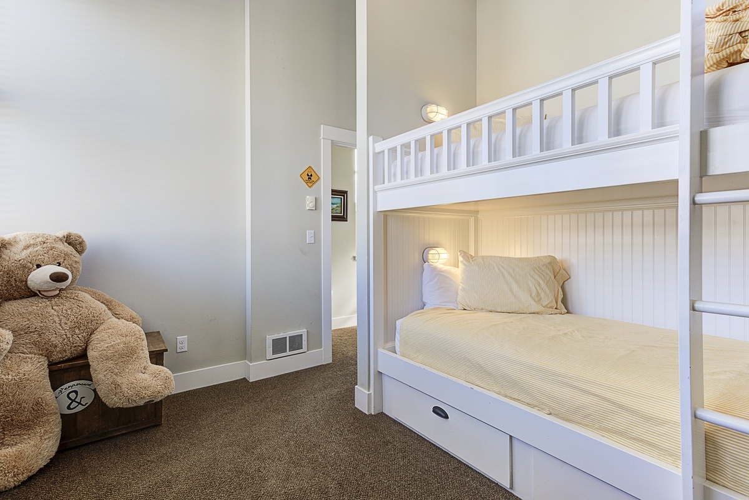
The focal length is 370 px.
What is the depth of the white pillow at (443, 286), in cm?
224.4
